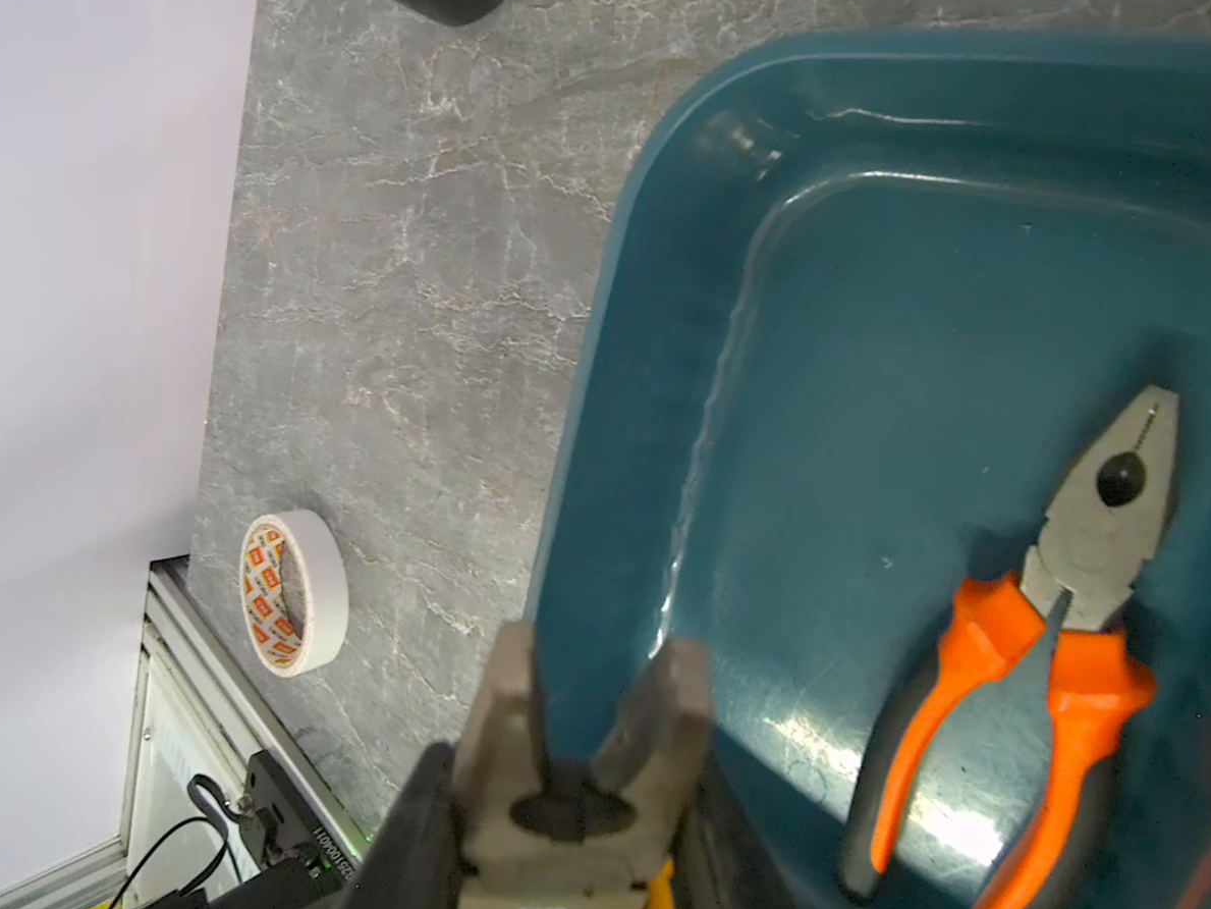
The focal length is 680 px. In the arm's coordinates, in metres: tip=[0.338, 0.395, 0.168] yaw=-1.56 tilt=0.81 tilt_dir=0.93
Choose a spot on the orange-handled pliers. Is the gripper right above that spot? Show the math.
Orange-handled pliers: pixel (1106, 520)
Where the gripper would land: (562, 789)
Offset right in the picture ≈ 0.056 m
Offset up in the picture ≈ 0.022 m
Picture right, in the arm's axes = (cos(yaw), sin(yaw)) = (cos(-1.56), sin(-1.56)) = (0.011, -1.000)
Picture up, in the arm's axes = (-sin(yaw), cos(yaw)) = (1.000, 0.011)
Move = offset right × picture right + offset up × picture up = 0.056 × (0.011, -1.000) + 0.022 × (1.000, 0.011) = (0.023, -0.056) m
Target = tip + move = (0.338, 0.395) + (0.023, -0.056) = (0.361, 0.339) m
Distance to move = √(0.023² + (-0.056)²) = 0.061 m
Lined up (within 0.02 m)? 0.061 ≥ 0.02, so no
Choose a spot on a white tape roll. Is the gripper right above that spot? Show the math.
White tape roll: pixel (291, 575)
Where the gripper would land: (562, 789)
Offset right in the picture ≈ -0.329 m
Offset up in the picture ≈ -0.052 m (as if seen from straight overhead; perspective puts the point's pixel above the landing spot)
Picture right, in the arm's axes = (cos(yaw), sin(yaw)) = (cos(-1.56), sin(-1.56)) = (0.011, -1.000)
Picture up, in the arm's axes = (-sin(yaw), cos(yaw)) = (1.000, 0.011)
Move = offset right × picture right + offset up × picture up = -0.329 × (0.011, -1.000) + (-0.052) × (1.000, 0.011) = (-0.056, 0.328) m
Target = tip + move = (0.338, 0.395) + (-0.056, 0.328) = (0.282, 0.723) m
Distance to move = √((-0.056)² + 0.328²) = 0.333 m
Lined up (within 0.02 m)? 0.333 ≥ 0.02, so no
